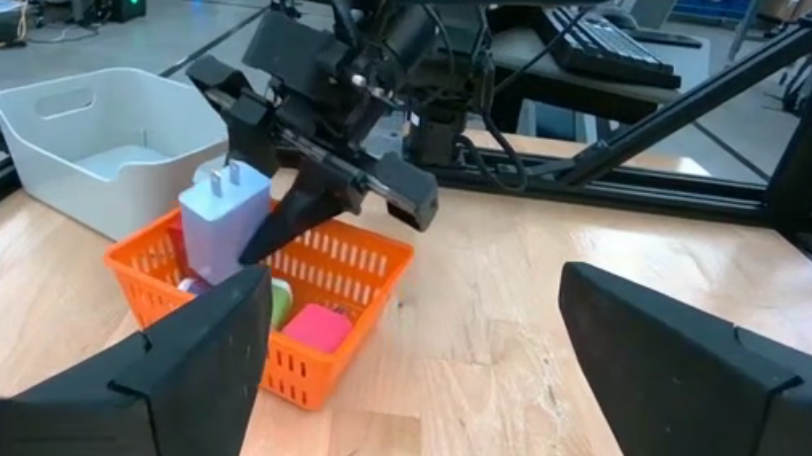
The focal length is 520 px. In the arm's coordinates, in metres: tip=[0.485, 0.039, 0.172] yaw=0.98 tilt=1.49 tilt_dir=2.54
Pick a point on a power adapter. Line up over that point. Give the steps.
Power adapter: pixel (225, 219)
Spot straight below the gripper: below the picture
Error right in the picture ≈ -0.078 m
Error up in the picture ≈ 0.150 m
Picture right, in the arm's axes = (cos(yaw), sin(yaw)) = (cos(0.98), sin(0.98)) = (0.557, 0.830)
Picture up, in the arm's axes = (-sin(yaw), cos(yaw)) = (-0.830, 0.557)
Move = error right * picture right + error up * picture up = -0.078 * (0.557, 0.830) + 0.150 * (-0.830, 0.557) = (-0.168, 0.019) m
Goal = tip + move = (0.485, 0.039) + (-0.168, 0.019) = (0.317, 0.058) m
Length of the move = sqrt((-0.168)^2 + 0.019^2) = 0.169 m
Lined up already (within 0.02 m)? 0.169 >= 0.02, so no
